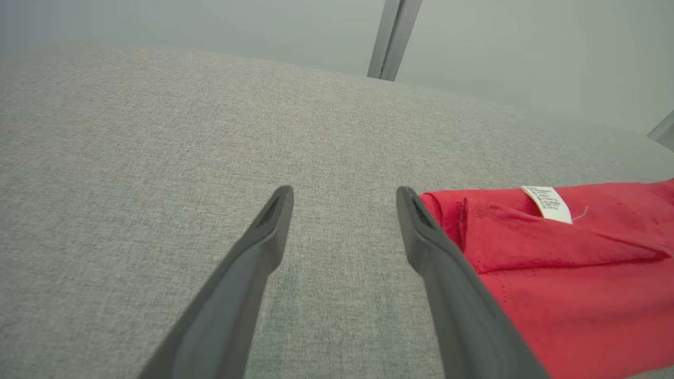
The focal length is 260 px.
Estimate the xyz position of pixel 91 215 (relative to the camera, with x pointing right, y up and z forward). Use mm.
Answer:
(-138, -20, 137)

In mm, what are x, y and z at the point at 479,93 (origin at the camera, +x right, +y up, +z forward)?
(374, 229, 677)

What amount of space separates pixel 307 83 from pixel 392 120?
10.9 cm

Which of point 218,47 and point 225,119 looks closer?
point 225,119

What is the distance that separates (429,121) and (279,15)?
0.437m

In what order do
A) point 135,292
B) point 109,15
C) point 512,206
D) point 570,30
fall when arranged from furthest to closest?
point 570,30 → point 109,15 → point 512,206 → point 135,292

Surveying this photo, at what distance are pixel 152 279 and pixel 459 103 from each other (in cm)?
35.8

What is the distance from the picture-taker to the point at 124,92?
22.1 cm

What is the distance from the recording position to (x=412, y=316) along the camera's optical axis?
13.3 cm

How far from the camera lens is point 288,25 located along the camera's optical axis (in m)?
0.544

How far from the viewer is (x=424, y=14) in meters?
0.548

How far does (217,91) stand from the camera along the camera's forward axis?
24.7 cm

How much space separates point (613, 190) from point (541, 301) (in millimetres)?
136

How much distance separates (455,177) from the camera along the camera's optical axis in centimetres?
21.6

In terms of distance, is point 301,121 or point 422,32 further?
point 422,32

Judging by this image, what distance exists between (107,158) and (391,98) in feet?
0.904

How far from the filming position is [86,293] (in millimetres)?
112

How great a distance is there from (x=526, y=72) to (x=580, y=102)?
0.219 m

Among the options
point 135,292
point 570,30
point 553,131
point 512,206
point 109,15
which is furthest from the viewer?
point 570,30

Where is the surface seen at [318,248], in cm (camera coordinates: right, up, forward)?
(-1.2, -4.0, 14.9)

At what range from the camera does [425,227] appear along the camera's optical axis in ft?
0.268

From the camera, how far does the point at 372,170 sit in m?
0.204

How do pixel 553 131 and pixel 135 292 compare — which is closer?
pixel 135 292
